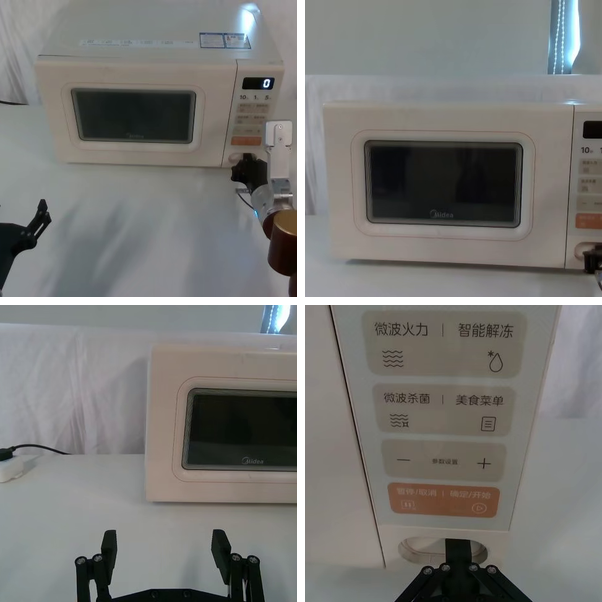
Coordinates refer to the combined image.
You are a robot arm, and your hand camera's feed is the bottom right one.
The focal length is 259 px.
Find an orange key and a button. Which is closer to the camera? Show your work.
Orange key: at (443, 499), depth ~ 13.8 cm
Button: at (422, 547), depth ~ 16.9 cm
Comparison: 13.8 < 16.9
Answer: orange key
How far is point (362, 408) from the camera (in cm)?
11.0
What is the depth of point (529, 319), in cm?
8.8
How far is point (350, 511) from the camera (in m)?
0.15
